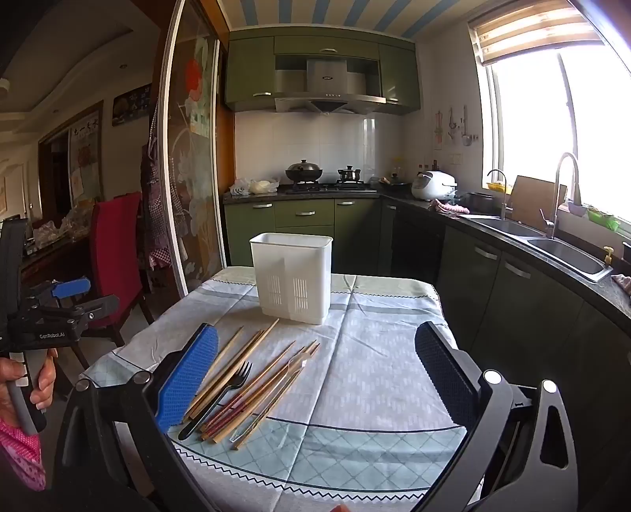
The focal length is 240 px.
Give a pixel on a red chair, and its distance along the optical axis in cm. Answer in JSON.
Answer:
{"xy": [114, 260], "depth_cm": 87.6}

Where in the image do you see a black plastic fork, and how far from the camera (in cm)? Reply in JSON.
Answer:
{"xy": [237, 381], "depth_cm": 31.6}

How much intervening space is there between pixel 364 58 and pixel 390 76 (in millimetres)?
288

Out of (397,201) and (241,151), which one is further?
(241,151)

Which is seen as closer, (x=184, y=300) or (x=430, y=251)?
(x=184, y=300)

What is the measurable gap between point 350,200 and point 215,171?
3.497ft

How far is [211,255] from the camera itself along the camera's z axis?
5.102 ft

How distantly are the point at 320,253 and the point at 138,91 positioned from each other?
300.9 cm

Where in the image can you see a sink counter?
(552, 244)

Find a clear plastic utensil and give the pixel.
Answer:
(272, 398)

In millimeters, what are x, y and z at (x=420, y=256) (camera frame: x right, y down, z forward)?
(642, -20, 1362)

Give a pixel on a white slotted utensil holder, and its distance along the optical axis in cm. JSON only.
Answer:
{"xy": [294, 280], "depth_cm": 42.8}

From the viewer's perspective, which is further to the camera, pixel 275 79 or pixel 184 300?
pixel 275 79

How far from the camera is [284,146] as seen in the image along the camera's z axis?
7.130 feet

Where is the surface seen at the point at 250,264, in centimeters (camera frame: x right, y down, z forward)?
(-53.2, 3.8, 200.4)

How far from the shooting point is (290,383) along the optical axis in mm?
316

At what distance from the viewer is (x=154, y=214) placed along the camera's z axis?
110.7 centimetres

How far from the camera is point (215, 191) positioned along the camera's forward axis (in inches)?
65.07

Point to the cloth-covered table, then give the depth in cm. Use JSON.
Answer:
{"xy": [379, 355], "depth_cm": 36.7}

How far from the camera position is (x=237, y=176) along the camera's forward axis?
2224 millimetres

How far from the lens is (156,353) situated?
35.5 cm

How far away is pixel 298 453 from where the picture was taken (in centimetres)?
21.2

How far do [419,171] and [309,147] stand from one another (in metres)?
1.08
